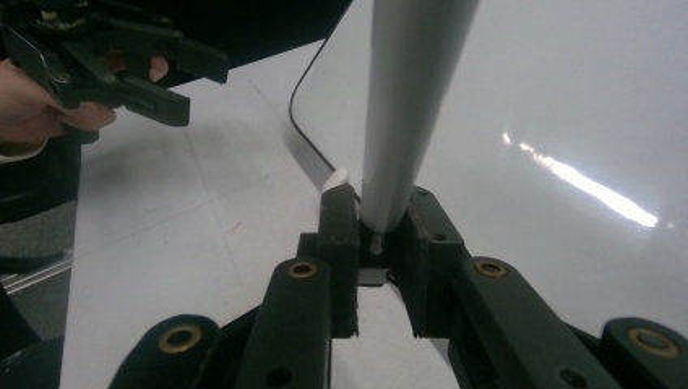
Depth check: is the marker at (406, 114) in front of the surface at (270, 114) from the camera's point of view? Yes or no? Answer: Yes.
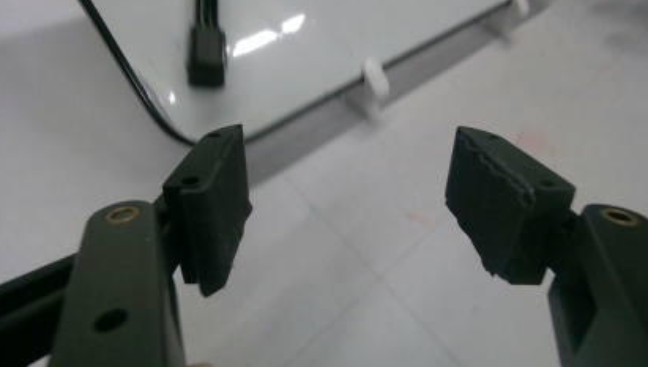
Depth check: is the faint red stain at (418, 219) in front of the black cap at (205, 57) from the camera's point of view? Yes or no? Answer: No.
